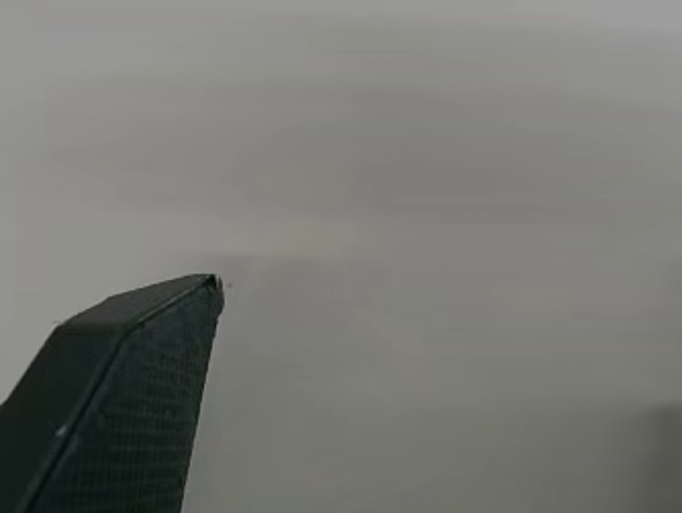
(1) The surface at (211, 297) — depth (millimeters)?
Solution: approx. 99 millimeters
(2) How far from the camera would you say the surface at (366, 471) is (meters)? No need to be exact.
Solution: approx. 0.10 meters
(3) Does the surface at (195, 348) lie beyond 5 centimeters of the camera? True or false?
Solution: true
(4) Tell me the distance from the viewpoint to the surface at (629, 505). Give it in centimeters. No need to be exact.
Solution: approx. 10 centimeters
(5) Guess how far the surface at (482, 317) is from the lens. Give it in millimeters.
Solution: approx. 118 millimeters
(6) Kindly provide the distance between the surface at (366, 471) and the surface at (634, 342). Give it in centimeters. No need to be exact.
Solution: approx. 4 centimeters
